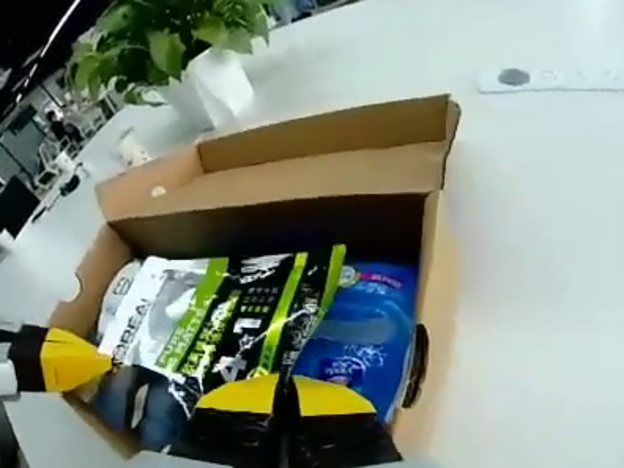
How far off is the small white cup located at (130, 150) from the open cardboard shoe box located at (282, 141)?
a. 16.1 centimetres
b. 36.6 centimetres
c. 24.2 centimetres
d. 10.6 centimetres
b
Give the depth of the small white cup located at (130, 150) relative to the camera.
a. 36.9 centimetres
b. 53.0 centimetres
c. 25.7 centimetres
b
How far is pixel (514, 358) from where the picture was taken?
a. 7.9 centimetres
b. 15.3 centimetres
b
